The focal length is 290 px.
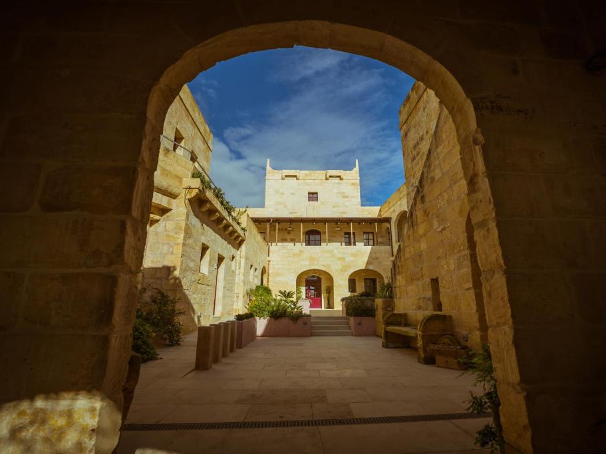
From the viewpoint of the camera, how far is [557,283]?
5.16ft

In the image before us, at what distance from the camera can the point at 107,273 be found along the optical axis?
1.49m

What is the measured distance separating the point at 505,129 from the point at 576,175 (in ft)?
1.73

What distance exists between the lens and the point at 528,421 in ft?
4.60

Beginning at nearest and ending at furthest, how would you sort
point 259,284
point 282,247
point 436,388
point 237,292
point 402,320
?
point 436,388, point 402,320, point 237,292, point 259,284, point 282,247

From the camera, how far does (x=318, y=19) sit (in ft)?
6.30

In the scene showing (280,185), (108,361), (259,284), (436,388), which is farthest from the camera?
(280,185)

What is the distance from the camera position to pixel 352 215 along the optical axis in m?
22.0

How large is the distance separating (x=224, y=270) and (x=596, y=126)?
32.8 feet

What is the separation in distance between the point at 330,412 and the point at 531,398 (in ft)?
5.23

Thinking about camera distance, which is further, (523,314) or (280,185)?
(280,185)

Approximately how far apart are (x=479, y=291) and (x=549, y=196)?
2742 mm

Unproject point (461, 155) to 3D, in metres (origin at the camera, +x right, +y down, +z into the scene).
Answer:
(1.10, -0.49, 1.95)

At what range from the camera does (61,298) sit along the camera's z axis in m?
1.48

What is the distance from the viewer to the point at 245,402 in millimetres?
2788

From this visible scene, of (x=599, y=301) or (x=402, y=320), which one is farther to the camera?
(x=402, y=320)

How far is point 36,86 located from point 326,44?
1899 millimetres

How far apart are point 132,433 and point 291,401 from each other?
1.33m

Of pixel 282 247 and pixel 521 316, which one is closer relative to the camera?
pixel 521 316

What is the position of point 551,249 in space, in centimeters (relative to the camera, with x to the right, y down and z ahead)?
(144, 13, 162)

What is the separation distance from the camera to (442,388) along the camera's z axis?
3.13m

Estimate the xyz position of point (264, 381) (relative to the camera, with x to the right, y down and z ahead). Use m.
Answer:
(-0.47, 1.91, 3.53)

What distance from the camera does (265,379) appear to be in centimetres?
359
